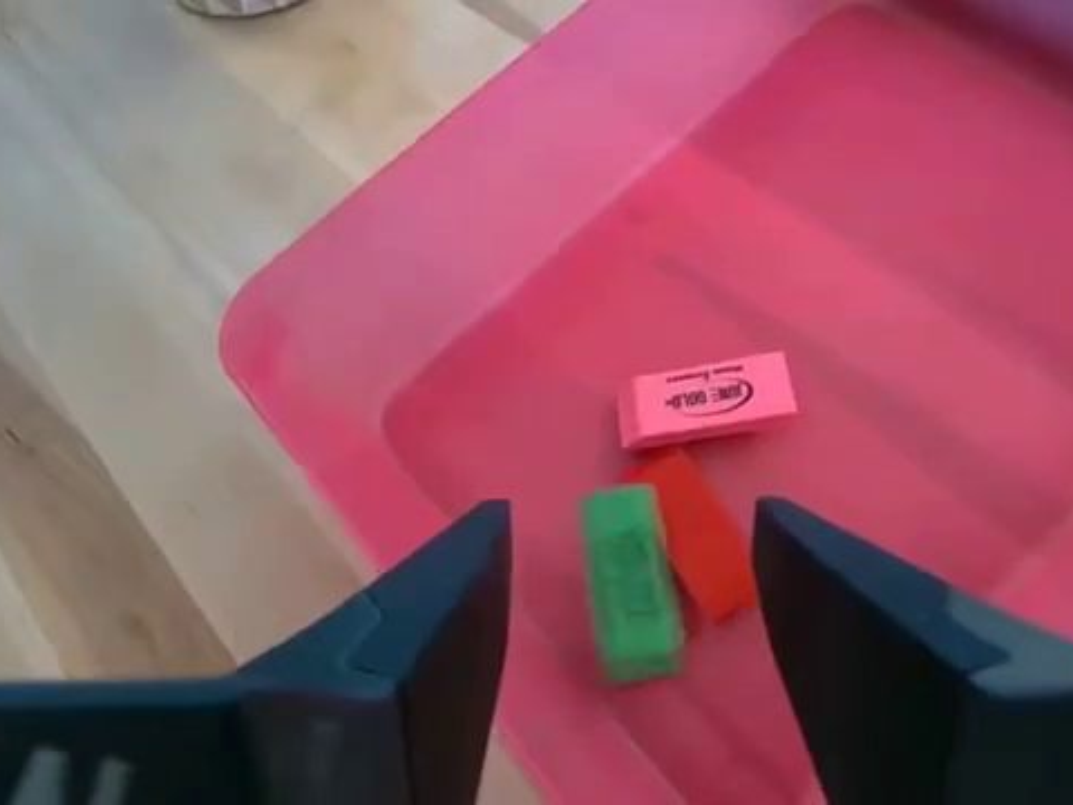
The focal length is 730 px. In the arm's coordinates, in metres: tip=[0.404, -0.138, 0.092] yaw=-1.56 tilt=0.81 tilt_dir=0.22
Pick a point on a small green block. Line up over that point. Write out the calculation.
Small green block: at (631, 582)
Spot straight below the gripper: (689, 619)
Offset right in the picture ≈ -0.014 m
Offset up in the picture ≈ 0.009 m
Picture right, in the arm's axes = (cos(yaw), sin(yaw)) = (cos(-1.56), sin(-1.56)) = (0.011, -1.000)
Picture up, in the arm's axes = (-sin(yaw), cos(yaw)) = (1.000, 0.011)
Move = offset right * picture right + offset up * picture up = -0.014 * (0.011, -1.000) + 0.009 * (1.000, 0.011) = (0.009, 0.014) m
Target = tip + move = (0.404, -0.138) + (0.009, 0.014) = (0.413, -0.124) m
Distance to move = sqrt(0.009^2 + 0.014^2) = 0.017 m
Lined up to begin with (within 0.02 m)? 0.017 < 0.02, so yes
